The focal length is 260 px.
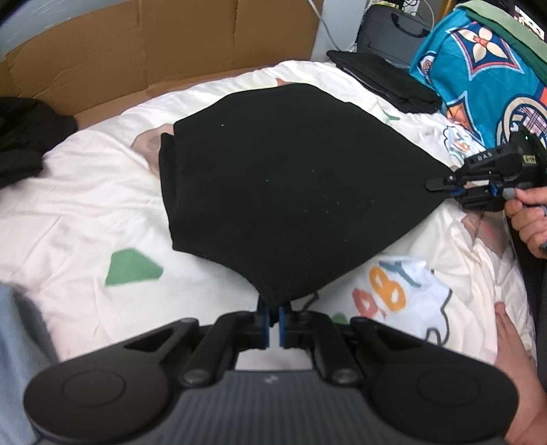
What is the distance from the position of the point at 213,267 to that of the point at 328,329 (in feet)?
0.46

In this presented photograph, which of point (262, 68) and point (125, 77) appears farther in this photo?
point (262, 68)

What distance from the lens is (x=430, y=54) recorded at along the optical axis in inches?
17.88

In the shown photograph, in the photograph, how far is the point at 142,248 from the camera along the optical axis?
0.21 m

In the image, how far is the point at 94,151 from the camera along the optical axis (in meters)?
0.26

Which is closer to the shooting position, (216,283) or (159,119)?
(216,283)

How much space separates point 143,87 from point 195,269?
469 mm

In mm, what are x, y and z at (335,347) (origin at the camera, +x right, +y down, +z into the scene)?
(21, 34, 74)

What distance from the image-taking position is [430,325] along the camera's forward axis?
18.3 cm

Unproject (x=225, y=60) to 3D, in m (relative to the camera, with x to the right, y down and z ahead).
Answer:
(-0.106, -0.422, 0.470)

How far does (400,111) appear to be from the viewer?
461mm

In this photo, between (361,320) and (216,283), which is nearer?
(361,320)

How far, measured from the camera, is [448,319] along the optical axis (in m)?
0.18

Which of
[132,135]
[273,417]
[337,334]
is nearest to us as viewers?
[273,417]

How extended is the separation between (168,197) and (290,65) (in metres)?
0.47

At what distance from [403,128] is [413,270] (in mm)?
340

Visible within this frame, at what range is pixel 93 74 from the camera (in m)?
0.33

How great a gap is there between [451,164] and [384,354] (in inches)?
18.53

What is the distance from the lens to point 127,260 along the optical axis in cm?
20.2

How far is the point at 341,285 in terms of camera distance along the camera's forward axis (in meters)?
0.20

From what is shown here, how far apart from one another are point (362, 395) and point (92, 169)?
1.106 feet

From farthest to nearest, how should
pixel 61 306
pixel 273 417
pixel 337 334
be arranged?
1. pixel 61 306
2. pixel 337 334
3. pixel 273 417

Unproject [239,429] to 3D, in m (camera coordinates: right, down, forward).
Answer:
(-0.006, 0.039, 0.041)
